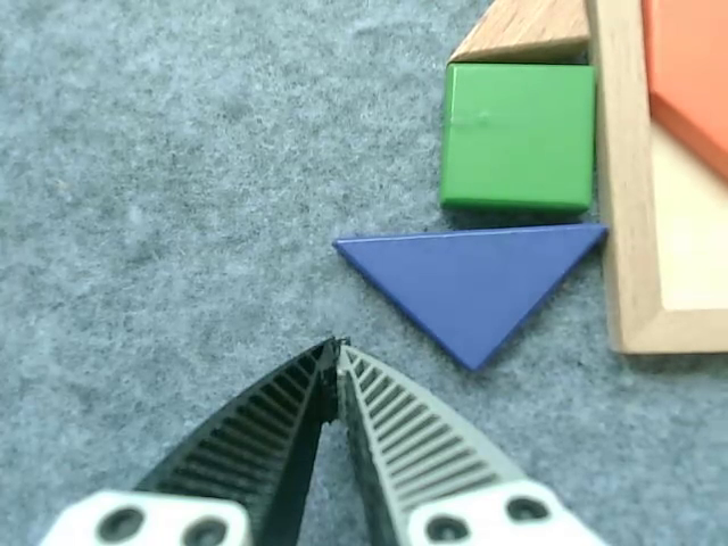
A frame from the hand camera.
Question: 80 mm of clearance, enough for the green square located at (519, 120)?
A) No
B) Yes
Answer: B) Yes

